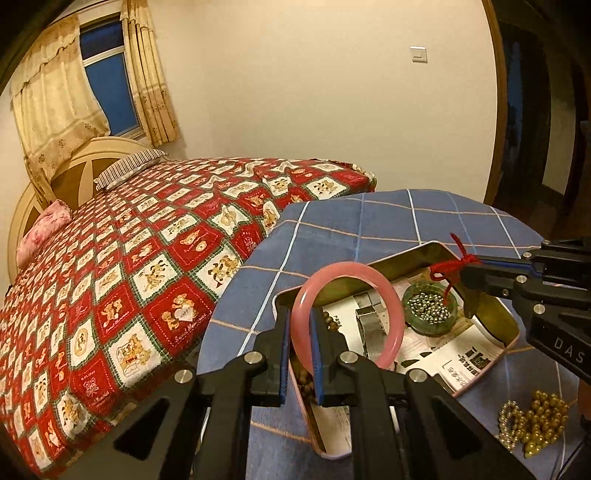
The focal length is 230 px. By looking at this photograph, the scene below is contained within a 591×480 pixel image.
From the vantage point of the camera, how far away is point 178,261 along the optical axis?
13.28 inches

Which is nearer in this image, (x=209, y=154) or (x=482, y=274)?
(x=482, y=274)

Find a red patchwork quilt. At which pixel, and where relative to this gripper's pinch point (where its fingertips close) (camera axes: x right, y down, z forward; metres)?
(122, 266), offset (-0.346, -0.011, 0.219)

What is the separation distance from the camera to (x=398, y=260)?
0.230 metres

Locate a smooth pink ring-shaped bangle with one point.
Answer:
(384, 295)

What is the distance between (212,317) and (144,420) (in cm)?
20.8

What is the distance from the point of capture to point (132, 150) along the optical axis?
1.402m

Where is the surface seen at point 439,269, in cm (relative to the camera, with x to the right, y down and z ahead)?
(9.6, 1.0, 13.3)

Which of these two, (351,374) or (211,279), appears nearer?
(351,374)

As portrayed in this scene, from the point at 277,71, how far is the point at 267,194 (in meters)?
1.444

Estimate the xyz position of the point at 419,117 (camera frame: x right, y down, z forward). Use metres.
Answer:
(0.678, -0.767, 0.968)

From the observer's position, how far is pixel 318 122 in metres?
1.365

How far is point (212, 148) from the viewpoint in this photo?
2.132m

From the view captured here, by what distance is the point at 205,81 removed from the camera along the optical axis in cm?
162.5

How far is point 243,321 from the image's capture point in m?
0.234

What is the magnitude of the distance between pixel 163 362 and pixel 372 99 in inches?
57.91

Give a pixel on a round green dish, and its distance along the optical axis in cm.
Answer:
(430, 308), 19.6 cm

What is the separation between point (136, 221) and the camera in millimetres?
560

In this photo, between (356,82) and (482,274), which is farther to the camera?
(356,82)

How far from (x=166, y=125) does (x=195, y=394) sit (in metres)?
2.257

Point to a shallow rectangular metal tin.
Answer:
(512, 334)
